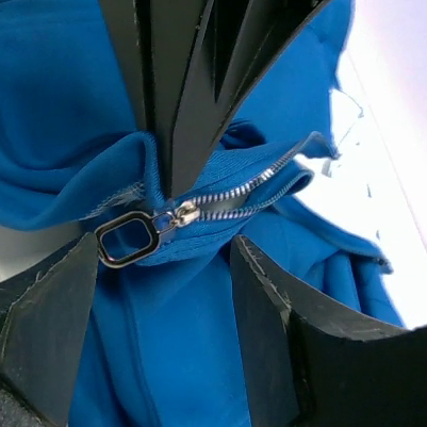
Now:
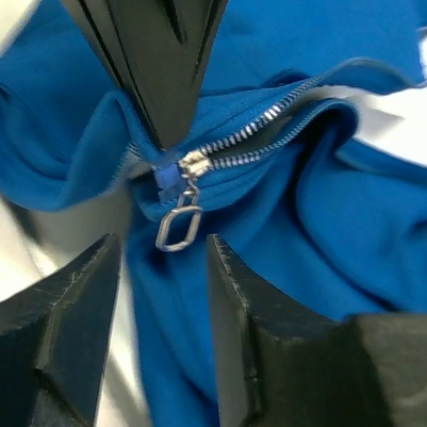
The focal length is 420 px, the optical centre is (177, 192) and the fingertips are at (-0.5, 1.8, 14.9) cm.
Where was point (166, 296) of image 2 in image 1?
[118, 323]
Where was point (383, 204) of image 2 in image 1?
[292, 248]
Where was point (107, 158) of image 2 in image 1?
[102, 188]
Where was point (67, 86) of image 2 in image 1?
[37, 76]
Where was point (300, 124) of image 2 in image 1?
[284, 188]
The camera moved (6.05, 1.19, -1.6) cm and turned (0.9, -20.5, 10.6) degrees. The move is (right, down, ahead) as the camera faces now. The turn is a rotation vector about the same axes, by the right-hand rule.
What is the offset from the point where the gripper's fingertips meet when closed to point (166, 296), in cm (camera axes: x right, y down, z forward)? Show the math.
In image 1: (118, 323)
Lens distortion: small
Corrected for the turn = (118, 323) rotated by (-0.9, 20.5, -10.6) degrees = (296, 328)
Disparity in x = 296 - 166 = 130 px
Pixels from centre = 296 - 177 = 119 px
Depth = (focal length · move right - pixels from centre · move ahead) / disparity = (420 · 6.05 - 119 · (-1.6)) / 130 = (2541 - (-190.4)) / 130 = 2731.4 / 130 = 21.0 cm
Right of the camera = (x - centre x) · depth / focal length = (166 - 177) · 21.0 / 420 = -0.6 cm
Down from the camera = (y - centre y) · depth / focal length = (296 - 192) · 21.0 / 420 = 5.2 cm
Offset = (right, down, depth) - fingertips = (-0.6, 5.2, 21.0) - (-0.5, 1.8, 14.9) = (-0.1, 3.4, 6.1) cm
Between the fingers? no
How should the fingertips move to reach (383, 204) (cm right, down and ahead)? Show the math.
In image 1: (292, 248)
Lens distortion: small
Corrected for the turn = (292, 248) rotated by (-0.9, 20.5, -10.6) degrees = (491, 224)
Disparity in x = 491 - 383 = 108 px
Pixels from centre = 491 - 177 = 314 px
Depth = (focal length · move right - pixels from centre · move ahead) / disparity = (420 · 6.05 - 314 · (-1.6)) / 108 = (2541 - (-502.4)) / 108 = 3043.4 / 108 = 28.2 cm
Right of the camera ≈ 14.0 cm
Down from the camera ≈ 0.8 cm
Offset = (right, down, depth) - fingertips = (14.0, 0.8, 28.2) - (-0.5, 1.8, 14.9) = (14.5, -1.0, 13.3) cm
Between the fingers? no
